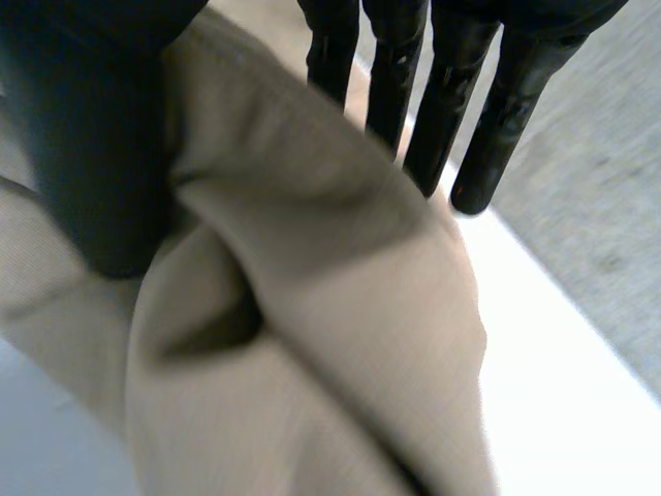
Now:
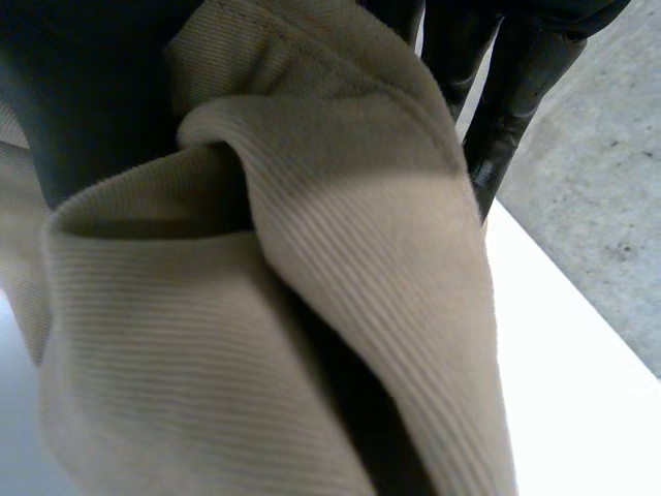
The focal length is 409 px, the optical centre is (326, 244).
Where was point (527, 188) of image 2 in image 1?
[521, 201]
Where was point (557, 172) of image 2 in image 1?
[549, 186]
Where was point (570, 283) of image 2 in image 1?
[561, 293]
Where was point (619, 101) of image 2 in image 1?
[608, 121]
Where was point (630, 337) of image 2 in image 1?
[619, 342]
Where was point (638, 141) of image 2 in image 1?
[627, 158]
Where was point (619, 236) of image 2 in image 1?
[606, 249]
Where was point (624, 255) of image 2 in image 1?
[611, 267]
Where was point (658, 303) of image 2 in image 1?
[643, 312]
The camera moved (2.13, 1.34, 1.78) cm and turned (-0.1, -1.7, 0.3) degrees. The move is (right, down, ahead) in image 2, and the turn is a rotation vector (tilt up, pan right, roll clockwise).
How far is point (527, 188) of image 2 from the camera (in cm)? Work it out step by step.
Same point in image 1: (521, 201)
Lens distortion: small
Without the rotation = (521, 201) rotated by (0.1, 1.7, -0.3) degrees = (536, 199)
Shift in y = 199 − 188 = 11 px
Pixels from centre = 199 − 244 = -45 px
Depth = (focal length × move down − pixels from centre × move ahead) / shift = (409 × 1.34 − (-45) × 1.78) / 11 = (548.06 − (-80.1)) / 11 = 628.16 / 11 = 57.1 cm
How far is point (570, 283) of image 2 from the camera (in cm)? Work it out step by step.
Same point in image 1: (561, 293)
Lens distortion: small
Without the rotation = (561, 293) rotated by (0.1, 1.7, -0.3) degrees = (578, 292)
Shift in y = 292 − 283 = 9 px, too small to triangulate
Depth ≈ 54.6 cm
